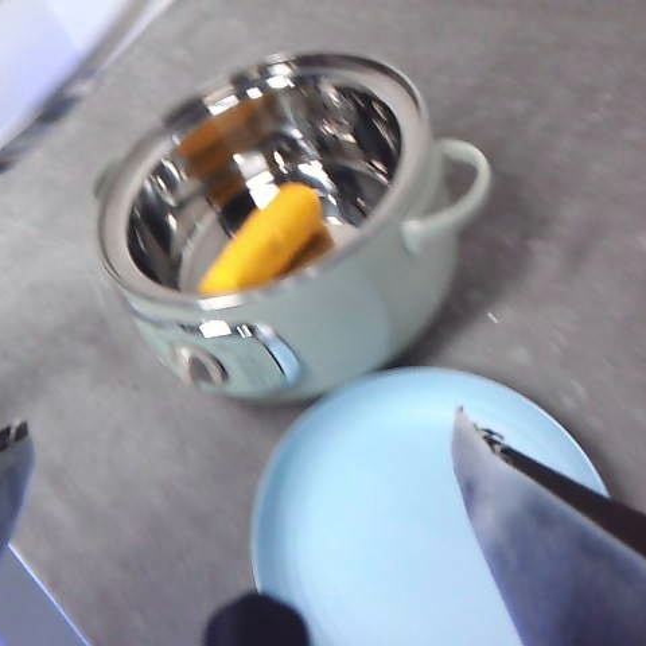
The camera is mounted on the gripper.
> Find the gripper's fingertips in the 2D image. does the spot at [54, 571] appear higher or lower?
Lower
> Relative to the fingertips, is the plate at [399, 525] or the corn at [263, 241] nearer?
The plate
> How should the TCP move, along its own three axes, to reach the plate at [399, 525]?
9.3 cm right, 17.7 cm down, 18.4 cm forward
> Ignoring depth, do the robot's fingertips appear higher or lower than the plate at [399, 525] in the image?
Higher
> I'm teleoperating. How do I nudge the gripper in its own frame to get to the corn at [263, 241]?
1.2 cm right, 3.3 cm down, 31.5 cm forward
